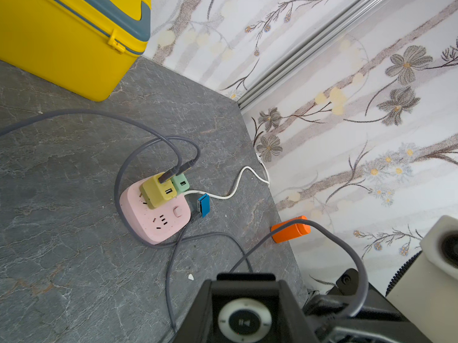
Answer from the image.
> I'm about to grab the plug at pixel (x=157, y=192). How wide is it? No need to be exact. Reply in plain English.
The plug at pixel (x=157, y=192) is roughly 0.05 m across.
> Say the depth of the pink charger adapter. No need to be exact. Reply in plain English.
The distance from the camera to the pink charger adapter is 0.32 m.
